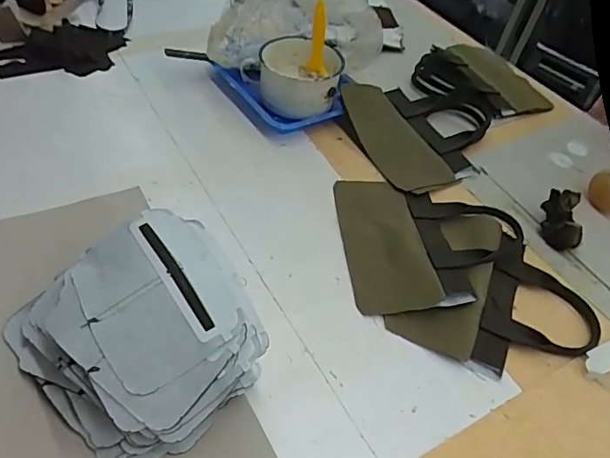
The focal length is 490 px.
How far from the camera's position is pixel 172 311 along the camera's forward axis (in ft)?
1.557

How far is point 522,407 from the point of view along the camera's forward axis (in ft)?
1.820

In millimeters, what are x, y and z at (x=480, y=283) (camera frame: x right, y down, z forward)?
(229, 71, 636)

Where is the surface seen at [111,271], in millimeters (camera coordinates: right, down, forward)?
(-205, 46, 516)

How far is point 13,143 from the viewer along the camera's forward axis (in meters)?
0.823

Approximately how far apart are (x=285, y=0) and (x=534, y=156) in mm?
491

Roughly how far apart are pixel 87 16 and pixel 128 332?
0.767 meters

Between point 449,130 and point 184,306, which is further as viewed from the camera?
point 449,130

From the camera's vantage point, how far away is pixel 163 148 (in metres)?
0.825

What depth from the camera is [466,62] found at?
0.979 metres

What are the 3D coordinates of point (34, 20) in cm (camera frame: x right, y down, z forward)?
(-51.3, -39.5, 93.1)

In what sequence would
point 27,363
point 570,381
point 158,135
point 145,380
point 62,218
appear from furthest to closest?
point 158,135
point 62,218
point 570,381
point 27,363
point 145,380

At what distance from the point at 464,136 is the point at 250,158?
1.199 feet

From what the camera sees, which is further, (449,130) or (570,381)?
(449,130)

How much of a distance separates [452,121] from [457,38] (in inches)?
11.14

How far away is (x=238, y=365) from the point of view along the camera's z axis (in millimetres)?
462

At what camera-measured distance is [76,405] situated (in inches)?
18.78

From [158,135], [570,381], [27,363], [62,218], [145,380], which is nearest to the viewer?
[145,380]

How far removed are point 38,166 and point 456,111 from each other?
28.87 inches

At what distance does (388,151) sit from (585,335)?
378mm

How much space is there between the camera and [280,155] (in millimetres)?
812

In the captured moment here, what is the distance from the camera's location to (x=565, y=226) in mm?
700
